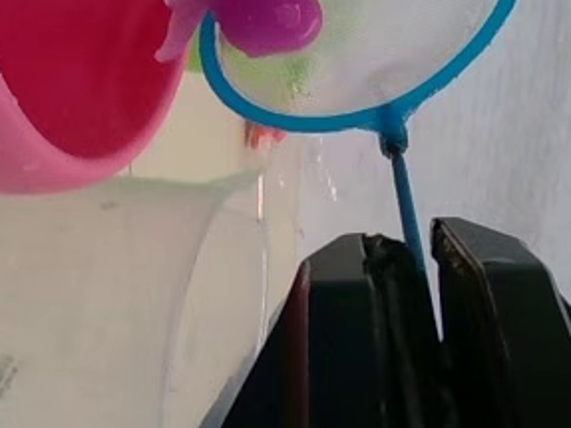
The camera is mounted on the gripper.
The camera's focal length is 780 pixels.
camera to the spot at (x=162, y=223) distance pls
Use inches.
about 7.8 inches
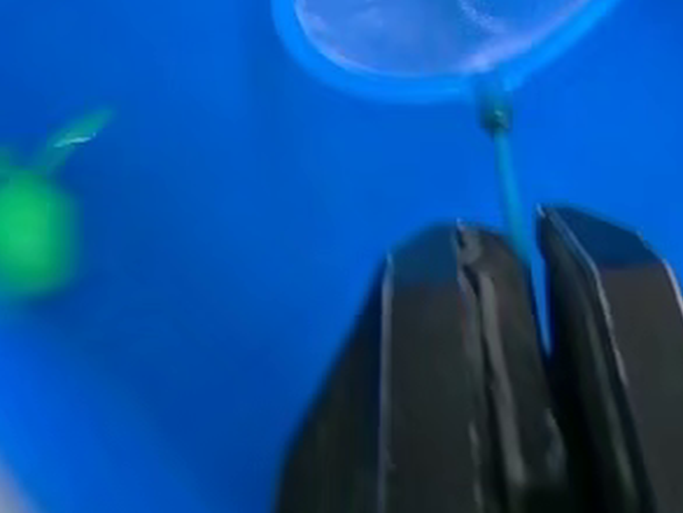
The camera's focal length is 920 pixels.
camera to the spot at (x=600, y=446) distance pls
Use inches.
about 2.5 inches
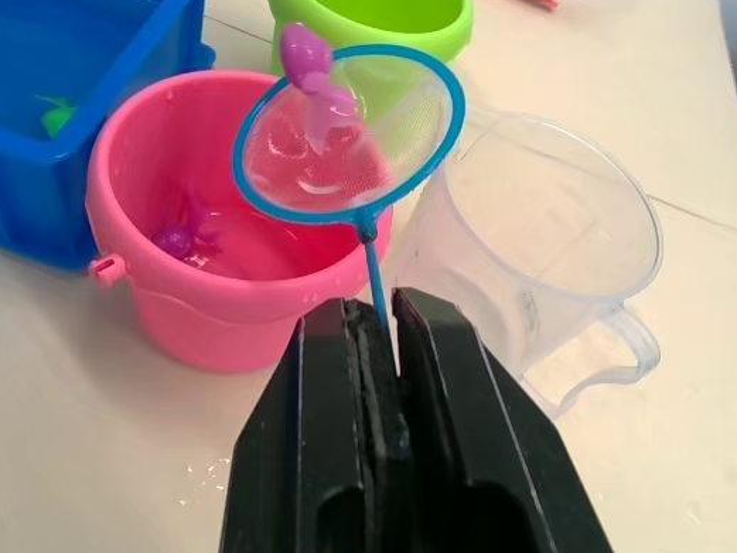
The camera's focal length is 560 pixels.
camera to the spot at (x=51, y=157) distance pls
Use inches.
about 7.3 inches
